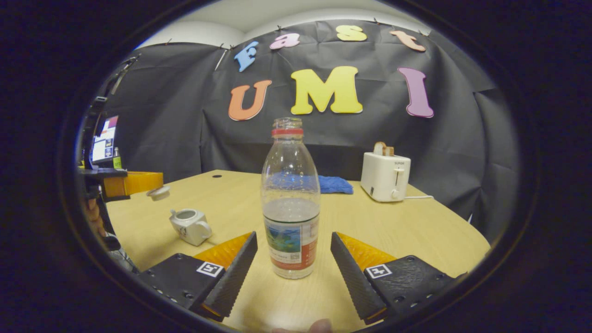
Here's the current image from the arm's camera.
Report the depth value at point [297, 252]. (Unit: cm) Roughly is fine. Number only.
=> 13
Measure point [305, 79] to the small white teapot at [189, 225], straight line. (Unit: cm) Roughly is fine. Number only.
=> 84
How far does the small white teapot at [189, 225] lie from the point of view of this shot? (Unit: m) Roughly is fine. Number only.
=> 0.18
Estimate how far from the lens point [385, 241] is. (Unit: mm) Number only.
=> 216
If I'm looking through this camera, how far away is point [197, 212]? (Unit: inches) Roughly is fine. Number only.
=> 9
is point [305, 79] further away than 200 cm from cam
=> no
